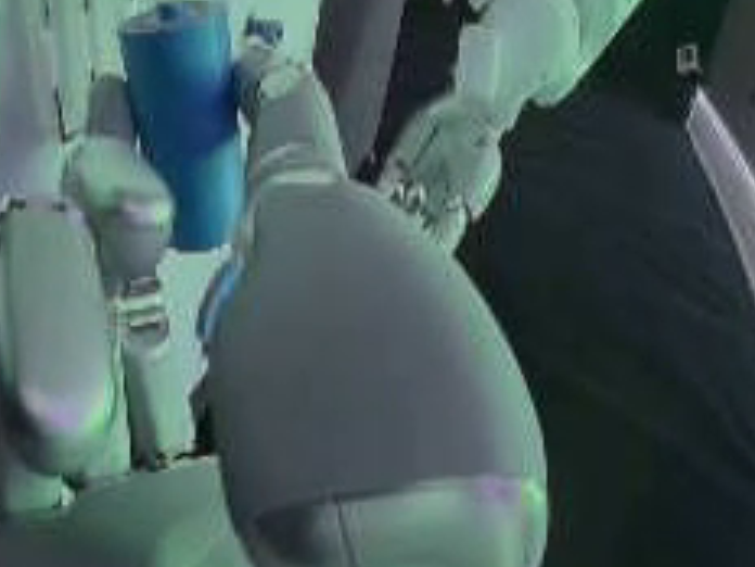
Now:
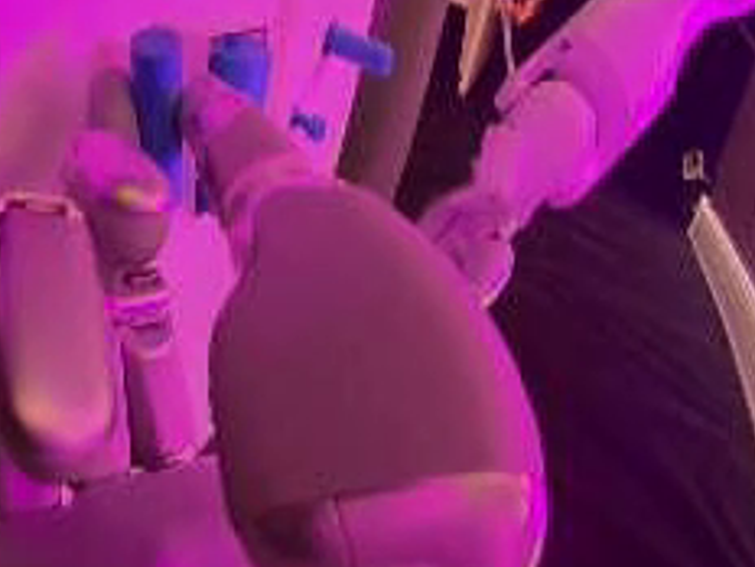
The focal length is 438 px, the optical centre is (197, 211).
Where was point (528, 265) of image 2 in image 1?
[519, 167]
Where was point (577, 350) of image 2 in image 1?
[574, 249]
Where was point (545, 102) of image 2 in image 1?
out of view
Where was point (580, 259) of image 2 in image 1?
[573, 159]
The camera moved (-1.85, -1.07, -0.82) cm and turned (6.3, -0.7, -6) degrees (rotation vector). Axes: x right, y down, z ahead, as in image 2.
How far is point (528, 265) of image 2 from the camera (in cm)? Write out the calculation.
Same point in image 1: (519, 167)
Lens distortion: too large to triangulate
Depth ≈ 134.9 cm
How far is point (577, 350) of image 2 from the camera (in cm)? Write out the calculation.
Same point in image 1: (574, 249)
Lens distortion: too large to triangulate
Depth ≈ 108.0 cm
